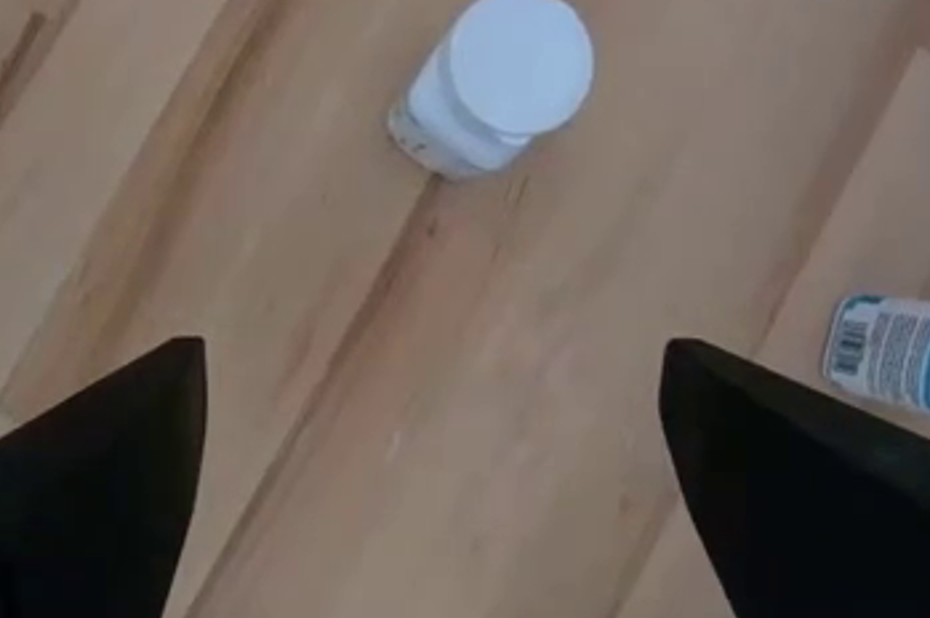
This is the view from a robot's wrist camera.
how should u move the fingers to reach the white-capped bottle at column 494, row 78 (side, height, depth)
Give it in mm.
Right: 22 millimetres, up: 17 millimetres and forward: 129 millimetres
